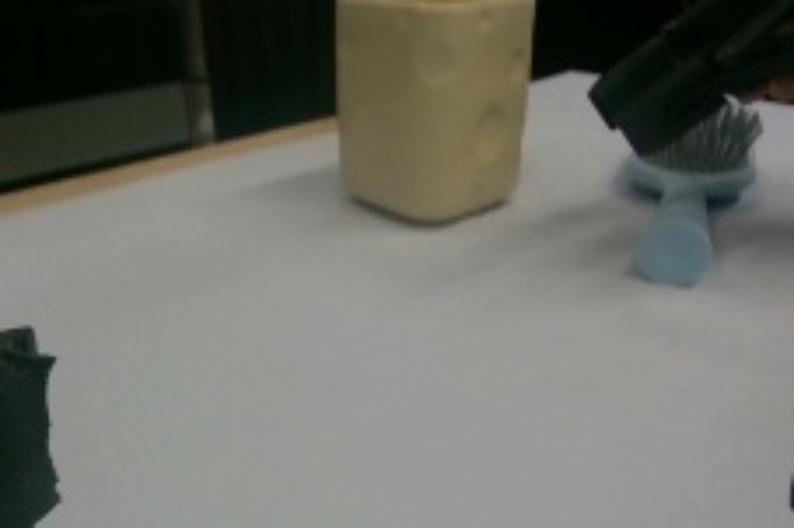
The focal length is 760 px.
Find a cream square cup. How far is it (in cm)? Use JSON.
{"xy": [435, 40], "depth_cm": 35.8}
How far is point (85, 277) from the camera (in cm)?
36.2
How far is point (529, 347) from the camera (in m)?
0.298
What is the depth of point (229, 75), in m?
2.169
